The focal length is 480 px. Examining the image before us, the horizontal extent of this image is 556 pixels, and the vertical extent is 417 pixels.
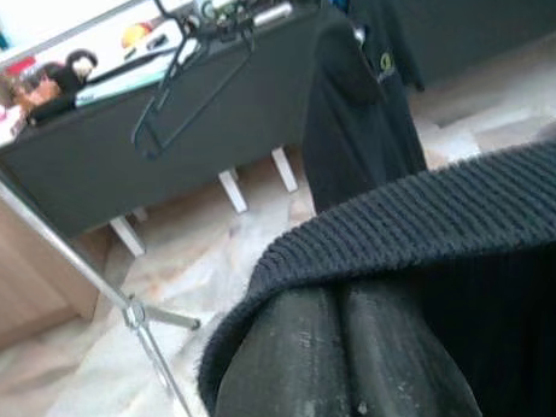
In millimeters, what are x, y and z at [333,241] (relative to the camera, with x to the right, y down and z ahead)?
(9, 5, 77)

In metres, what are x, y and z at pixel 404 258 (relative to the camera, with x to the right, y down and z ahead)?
(0.019, 0.007, 0.071)

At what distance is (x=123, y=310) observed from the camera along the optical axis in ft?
3.079

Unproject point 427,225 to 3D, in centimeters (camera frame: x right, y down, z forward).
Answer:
(2.3, 0.3, 7.5)

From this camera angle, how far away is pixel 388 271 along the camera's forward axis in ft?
0.232

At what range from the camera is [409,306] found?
0.213ft

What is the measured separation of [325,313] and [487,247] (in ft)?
0.088

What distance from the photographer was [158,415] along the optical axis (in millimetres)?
1079

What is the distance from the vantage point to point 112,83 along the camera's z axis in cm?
128.3

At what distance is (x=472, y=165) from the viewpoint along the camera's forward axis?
0.084 m

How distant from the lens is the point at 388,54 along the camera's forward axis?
709 millimetres

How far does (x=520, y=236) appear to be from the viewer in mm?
73

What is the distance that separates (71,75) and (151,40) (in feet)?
0.873

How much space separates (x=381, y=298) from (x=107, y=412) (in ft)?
4.081

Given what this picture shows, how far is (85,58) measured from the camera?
149.2 cm
